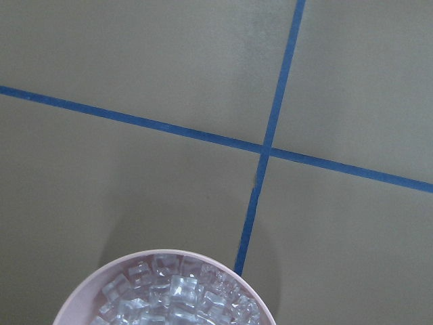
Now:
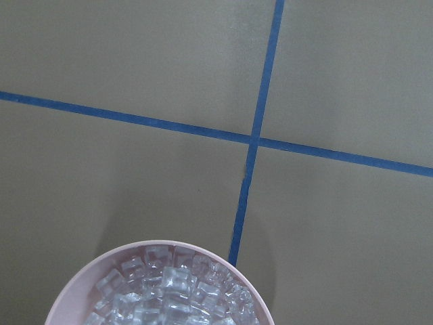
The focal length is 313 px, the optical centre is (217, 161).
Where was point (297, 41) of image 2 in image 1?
[313, 52]
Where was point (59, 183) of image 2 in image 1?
[67, 183]
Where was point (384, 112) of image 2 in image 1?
[397, 128]
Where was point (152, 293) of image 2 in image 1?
[159, 301]
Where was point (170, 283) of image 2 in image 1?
[178, 292]
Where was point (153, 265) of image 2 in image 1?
[161, 273]
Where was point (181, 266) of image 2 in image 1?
[189, 275]
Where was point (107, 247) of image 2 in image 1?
[113, 250]
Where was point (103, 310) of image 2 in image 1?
[108, 314]
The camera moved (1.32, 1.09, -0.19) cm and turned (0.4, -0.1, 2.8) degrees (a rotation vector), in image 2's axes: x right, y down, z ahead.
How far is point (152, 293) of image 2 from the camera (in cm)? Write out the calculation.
Same point in image 1: (159, 301)
Lens distortion: small
Corrected for the turn = (159, 301) rotated by (-0.4, 0.1, -2.8) degrees = (166, 306)
Parallax in x = 166 − 152 = 14 px
Pixels from centre = 166 − 217 = -51 px
Depth = (focal length × move right − pixels from centre × move ahead) ÷ parallax = (313 × 1.32 − (-51) × (-0.19)) ÷ 14 = (413.16 − 9.69) ÷ 14 = 403.47 ÷ 14 = 28.8 cm
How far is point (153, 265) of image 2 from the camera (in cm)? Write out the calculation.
Same point in image 1: (161, 273)
Lens distortion: small
Corrected for the turn = (161, 273) rotated by (-0.4, 0.1, -2.8) degrees = (167, 278)
Parallax in x = 167 − 153 = 14 px
Pixels from centre = 167 − 217 = -50 px
Depth = (focal length × move right − pixels from centre × move ahead) ÷ parallax = (313 × 1.32 − (-50) × (-0.19)) ÷ 14 = (413.16 − 9.5) ÷ 14 = 403.66 ÷ 14 = 28.8 cm
